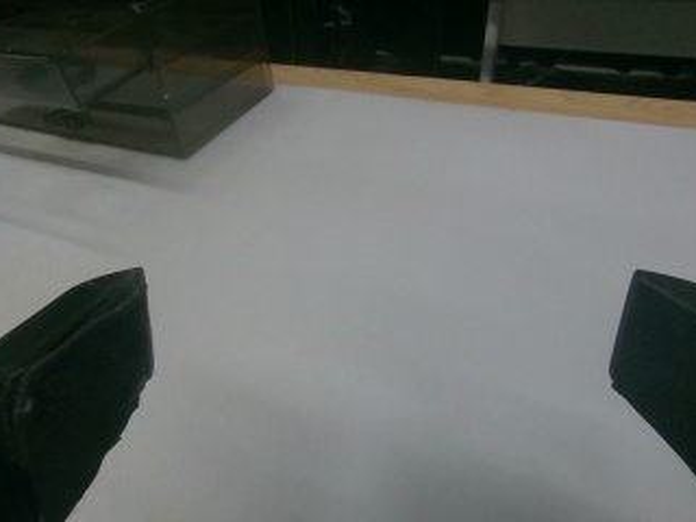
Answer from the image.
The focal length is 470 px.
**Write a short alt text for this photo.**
A pair of dark gripper fingers reaches over a mostly empty white surface with a smoky see-through container at the back left.

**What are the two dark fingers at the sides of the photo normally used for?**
Gripping and holding objects

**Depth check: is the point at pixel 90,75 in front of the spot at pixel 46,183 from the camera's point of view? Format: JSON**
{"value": true}

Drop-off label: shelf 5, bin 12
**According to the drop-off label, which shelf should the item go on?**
Shelf 5

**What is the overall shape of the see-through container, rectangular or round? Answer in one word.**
Rectangular

